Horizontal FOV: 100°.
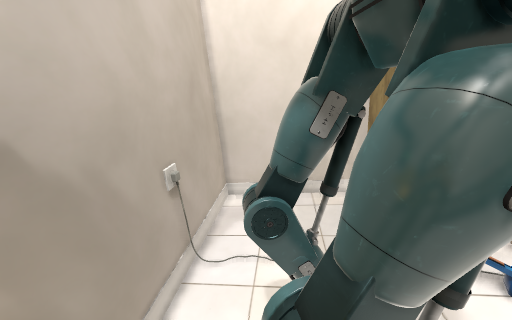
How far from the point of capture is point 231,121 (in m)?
1.41

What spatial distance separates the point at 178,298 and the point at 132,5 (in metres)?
1.00

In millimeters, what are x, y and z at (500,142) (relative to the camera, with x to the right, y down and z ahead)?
(136, -10, 119)

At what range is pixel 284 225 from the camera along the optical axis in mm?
428

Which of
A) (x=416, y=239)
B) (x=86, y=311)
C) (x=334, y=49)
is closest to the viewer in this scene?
(x=416, y=239)

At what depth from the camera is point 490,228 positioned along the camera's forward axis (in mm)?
128

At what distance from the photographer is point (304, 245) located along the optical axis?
0.45 metres

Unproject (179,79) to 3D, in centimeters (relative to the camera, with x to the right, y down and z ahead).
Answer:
(-33.3, -35.1, 93.8)

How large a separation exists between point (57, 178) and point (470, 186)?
0.60 metres

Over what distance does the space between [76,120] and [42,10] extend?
0.684 feet

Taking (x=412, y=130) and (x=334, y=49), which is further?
(x=334, y=49)

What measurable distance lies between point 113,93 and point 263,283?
2.654 feet

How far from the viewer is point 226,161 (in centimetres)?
150.7

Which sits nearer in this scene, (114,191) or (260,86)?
(114,191)

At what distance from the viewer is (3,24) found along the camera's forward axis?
13.90 inches

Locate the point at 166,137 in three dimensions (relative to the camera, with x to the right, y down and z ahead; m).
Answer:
(-0.339, -0.085, 0.815)

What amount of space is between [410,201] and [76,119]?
60.2 cm

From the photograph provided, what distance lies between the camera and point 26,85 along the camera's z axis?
1.249 ft

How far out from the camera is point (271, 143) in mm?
1426

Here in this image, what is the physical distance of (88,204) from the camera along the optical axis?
48.7 cm

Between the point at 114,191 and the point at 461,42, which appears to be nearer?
the point at 461,42

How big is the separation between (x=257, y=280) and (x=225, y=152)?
2.816 feet

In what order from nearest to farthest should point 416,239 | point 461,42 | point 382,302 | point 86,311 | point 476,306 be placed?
point 416,239, point 382,302, point 461,42, point 86,311, point 476,306
